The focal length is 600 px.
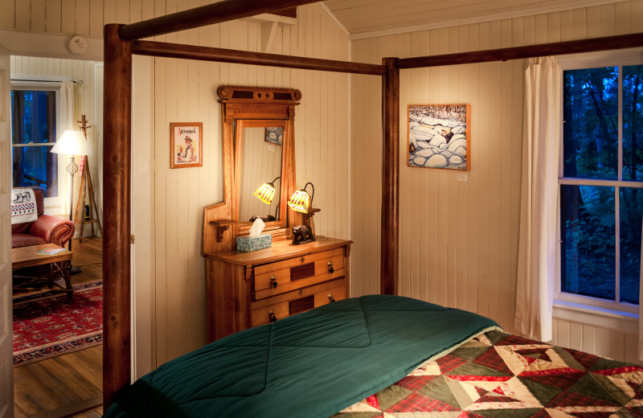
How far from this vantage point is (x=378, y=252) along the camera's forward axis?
5.02 m

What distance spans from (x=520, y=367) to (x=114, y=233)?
1638 millimetres

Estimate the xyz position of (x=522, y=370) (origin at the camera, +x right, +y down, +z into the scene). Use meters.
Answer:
(0.76, 0.61, 2.25)

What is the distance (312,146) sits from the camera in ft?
15.7

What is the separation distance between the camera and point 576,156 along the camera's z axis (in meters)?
3.98

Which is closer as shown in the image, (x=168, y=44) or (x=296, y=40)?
(x=168, y=44)

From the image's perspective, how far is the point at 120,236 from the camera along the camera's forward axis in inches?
90.4

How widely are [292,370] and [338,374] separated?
0.17 metres

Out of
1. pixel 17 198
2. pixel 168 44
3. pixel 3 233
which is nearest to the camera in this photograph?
pixel 168 44

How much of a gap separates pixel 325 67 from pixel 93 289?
448 cm

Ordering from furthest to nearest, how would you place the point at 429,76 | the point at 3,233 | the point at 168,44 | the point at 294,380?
the point at 429,76, the point at 3,233, the point at 168,44, the point at 294,380

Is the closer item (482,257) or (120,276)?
(120,276)

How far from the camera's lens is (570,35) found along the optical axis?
3791 millimetres

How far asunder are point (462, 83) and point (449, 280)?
4.87 ft

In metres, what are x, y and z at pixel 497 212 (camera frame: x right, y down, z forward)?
(1.25, 0.03, 4.24)

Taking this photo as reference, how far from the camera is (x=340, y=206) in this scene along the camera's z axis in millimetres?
5086

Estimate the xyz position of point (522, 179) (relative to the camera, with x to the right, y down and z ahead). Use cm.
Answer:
(136, -20, 405)

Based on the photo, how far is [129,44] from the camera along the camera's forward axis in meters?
2.30

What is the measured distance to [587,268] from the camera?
13.1 feet

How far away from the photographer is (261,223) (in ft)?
13.7

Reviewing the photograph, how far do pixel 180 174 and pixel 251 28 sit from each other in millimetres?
1203

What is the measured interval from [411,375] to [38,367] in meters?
3.18

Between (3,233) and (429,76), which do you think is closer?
(3,233)
